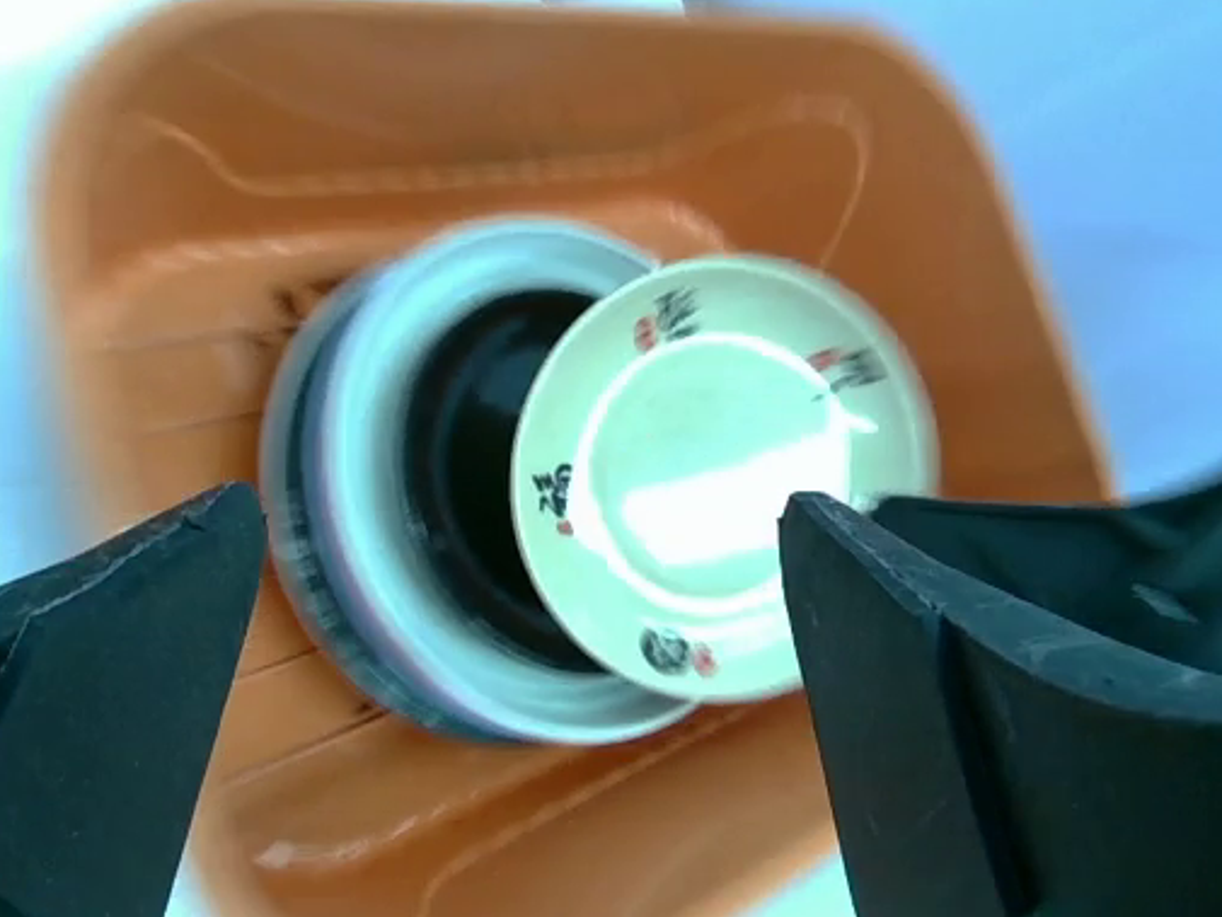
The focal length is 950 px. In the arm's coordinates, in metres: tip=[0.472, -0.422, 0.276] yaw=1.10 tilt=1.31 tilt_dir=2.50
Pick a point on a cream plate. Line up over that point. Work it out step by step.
Cream plate: at (731, 383)
Spot straight below the gripper: (178, 658)
Error right in the picture ≈ 0.150 m
Error up in the picture ≈ 0.093 m
Picture right, in the arm's axes = (cos(yaw), sin(yaw)) = (cos(1.10), sin(1.10)) = (0.454, 0.891)
Picture up, in the arm's axes = (-sin(yaw), cos(yaw)) = (-0.891, 0.454)
Move = error right × picture right + error up × picture up = 0.150 × (0.454, 0.891) + 0.093 × (-0.891, 0.454) = (-0.015, 0.176) m
New position = tip + move = (0.472, -0.422) + (-0.015, 0.176) = (0.457, -0.246) m
Length of the move = √((-0.015)² + 0.176²) = 0.177 m
Lined up to begin with (within 0.02 m)? 0.177 ≥ 0.02, so no
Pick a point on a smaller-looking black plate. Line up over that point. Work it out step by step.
Smaller-looking black plate: at (475, 376)
Spot straight below the gripper: (178, 658)
Error right in the picture ≈ 0.074 m
Error up in the picture ≈ 0.098 m
Picture right, in the arm's axes = (cos(yaw), sin(yaw)) = (cos(1.10), sin(1.10)) = (0.454, 0.891)
Picture up, in the arm's axes = (-sin(yaw), cos(yaw)) = (-0.891, 0.454)
Move = error right × picture right + error up × picture up = 0.074 × (0.454, 0.891) + 0.098 × (-0.891, 0.454) = (-0.054, 0.110) m
New position = tip + move = (0.472, -0.422) + (-0.054, 0.110) = (0.418, -0.312) m
Length of the move = √((-0.054)² + 0.110²) = 0.123 m
Lined up to begin with (within 0.02 m)? 0.123 ≥ 0.02, so no
